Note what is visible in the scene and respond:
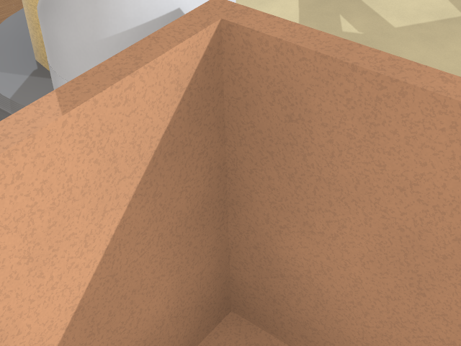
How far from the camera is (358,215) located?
0.606 feet

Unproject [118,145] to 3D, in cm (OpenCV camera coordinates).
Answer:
(-2.7, -0.7, 16.5)

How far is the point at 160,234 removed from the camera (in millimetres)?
195

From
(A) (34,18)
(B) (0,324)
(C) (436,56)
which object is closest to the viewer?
(B) (0,324)

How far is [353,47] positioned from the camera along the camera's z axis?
6.50 inches

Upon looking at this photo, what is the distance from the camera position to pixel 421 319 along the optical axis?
19.1cm

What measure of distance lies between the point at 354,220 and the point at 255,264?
0.051 meters

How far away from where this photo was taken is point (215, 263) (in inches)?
8.98

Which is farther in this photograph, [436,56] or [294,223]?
[436,56]

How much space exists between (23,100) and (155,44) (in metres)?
0.155

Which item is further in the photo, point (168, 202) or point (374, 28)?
point (374, 28)

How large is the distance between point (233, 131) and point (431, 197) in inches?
2.37

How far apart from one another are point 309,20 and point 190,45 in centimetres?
27.3

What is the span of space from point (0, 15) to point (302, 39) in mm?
1860

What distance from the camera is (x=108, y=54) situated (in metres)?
0.193

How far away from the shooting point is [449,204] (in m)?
0.163

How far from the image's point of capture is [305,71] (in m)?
0.170

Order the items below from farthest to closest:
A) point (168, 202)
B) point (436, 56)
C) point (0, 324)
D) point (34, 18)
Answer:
point (436, 56) > point (34, 18) > point (168, 202) > point (0, 324)

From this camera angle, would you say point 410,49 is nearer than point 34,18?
No

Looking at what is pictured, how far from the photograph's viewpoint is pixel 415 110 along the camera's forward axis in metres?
0.155

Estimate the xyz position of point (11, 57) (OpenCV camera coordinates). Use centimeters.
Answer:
(-10.6, -5.6, 33.4)

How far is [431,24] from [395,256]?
27.6 centimetres

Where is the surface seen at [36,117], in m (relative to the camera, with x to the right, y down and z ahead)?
(-0.041, -0.012, 0.146)
